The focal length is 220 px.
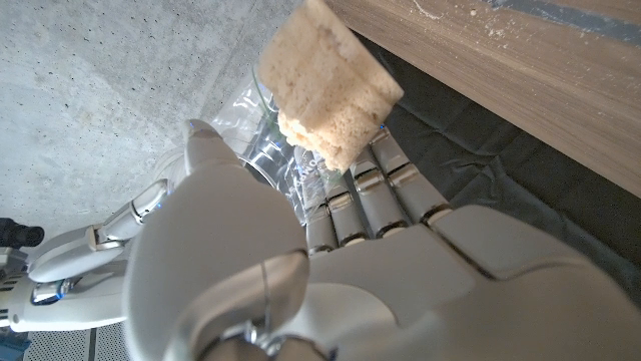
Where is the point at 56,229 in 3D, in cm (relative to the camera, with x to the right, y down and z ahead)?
(-113.2, 17.2, 97.5)

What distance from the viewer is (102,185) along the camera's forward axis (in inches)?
36.92

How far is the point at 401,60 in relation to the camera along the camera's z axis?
594 mm

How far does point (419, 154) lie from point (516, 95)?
0.656 ft

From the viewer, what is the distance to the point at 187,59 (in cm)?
79.9

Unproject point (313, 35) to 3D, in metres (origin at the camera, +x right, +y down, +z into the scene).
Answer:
(-0.001, -0.054, 0.087)

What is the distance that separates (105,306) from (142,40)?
82.1 centimetres

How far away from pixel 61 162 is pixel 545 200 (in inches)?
54.96

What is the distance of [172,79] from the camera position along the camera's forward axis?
2.674ft

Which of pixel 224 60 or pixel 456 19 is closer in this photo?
pixel 456 19

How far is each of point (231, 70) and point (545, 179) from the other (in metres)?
0.984

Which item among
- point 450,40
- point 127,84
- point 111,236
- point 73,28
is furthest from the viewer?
point 127,84

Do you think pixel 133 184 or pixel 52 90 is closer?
pixel 52 90

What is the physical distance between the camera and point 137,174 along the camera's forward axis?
3.224 ft

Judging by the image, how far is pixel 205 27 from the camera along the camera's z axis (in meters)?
0.766

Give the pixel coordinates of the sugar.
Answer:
(331,95)

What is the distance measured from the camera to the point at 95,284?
19.1 centimetres

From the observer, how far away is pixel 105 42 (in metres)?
0.671
